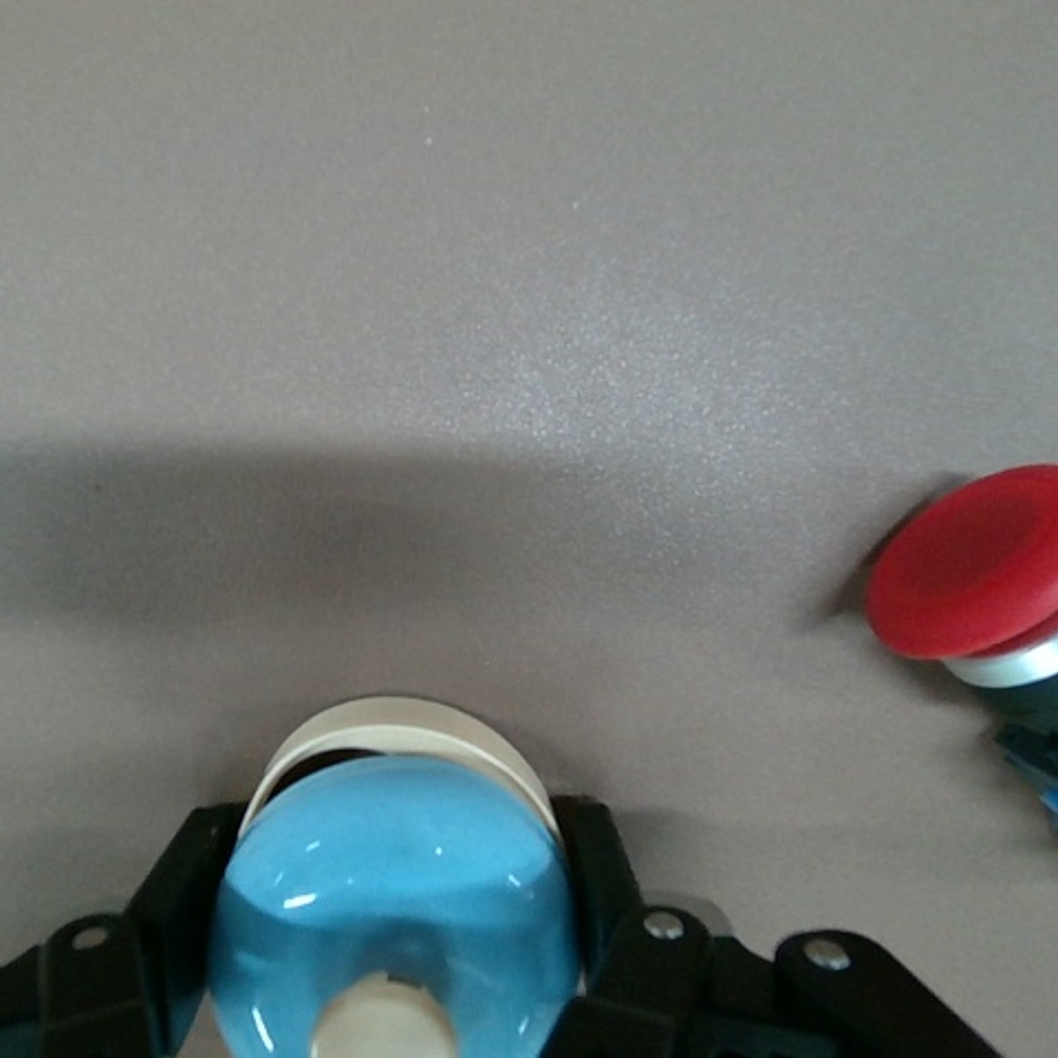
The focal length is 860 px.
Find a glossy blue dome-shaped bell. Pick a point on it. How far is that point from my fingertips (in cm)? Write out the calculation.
Where the fingertips would meet: at (398, 843), depth ≈ 16.4 cm
Glossy blue dome-shaped bell: at (402, 869), depth ≈ 11.7 cm
Forward = object depth - fingertip depth = 11.7 - 16.4 = -4.7 cm
Right of the fingertips ≈ 0.4 cm
Down from the fingertips ≈ -1.3 cm
Straight-line distance = √(forward² + right² + down²) = √((-4.7)² + 0.4² + (-1.3)²) = 4.9 cm
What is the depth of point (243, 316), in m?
0.14
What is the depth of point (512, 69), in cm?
14.2
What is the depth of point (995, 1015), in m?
0.15
